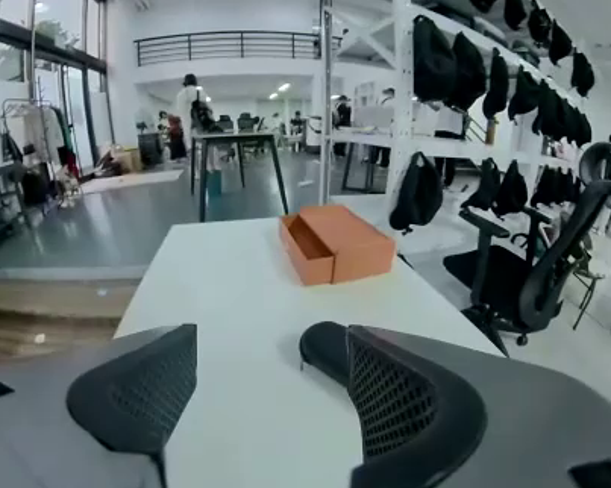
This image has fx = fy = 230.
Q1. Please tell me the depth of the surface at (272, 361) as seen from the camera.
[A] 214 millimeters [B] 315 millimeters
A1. B

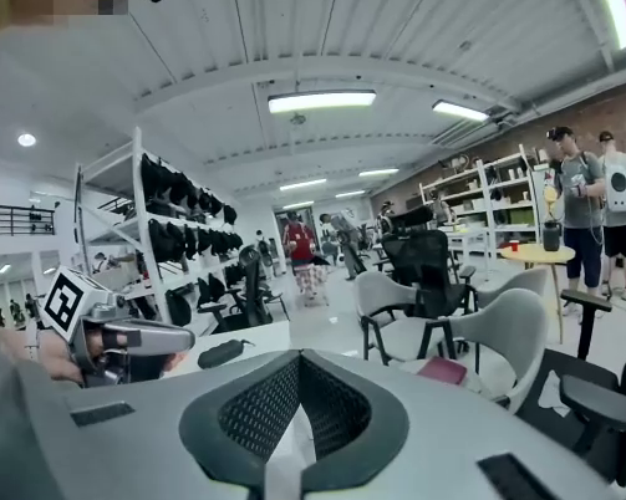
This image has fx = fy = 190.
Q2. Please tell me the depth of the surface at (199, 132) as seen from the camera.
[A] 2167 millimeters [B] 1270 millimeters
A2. A

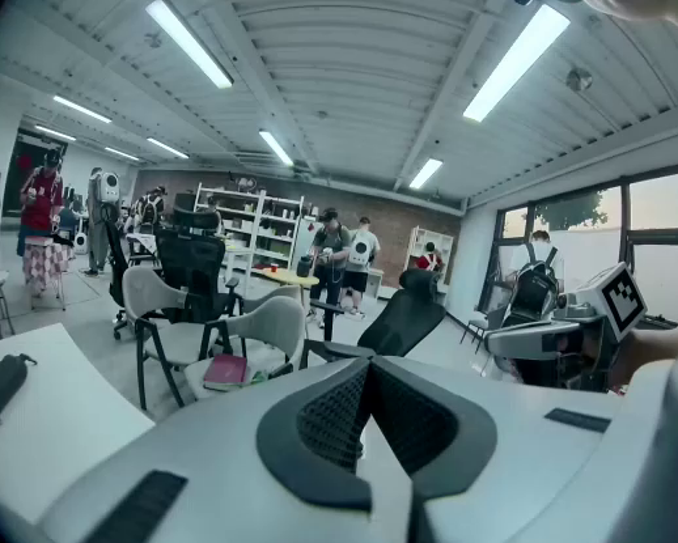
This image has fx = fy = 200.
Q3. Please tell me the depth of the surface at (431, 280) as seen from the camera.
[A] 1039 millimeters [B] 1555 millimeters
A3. A

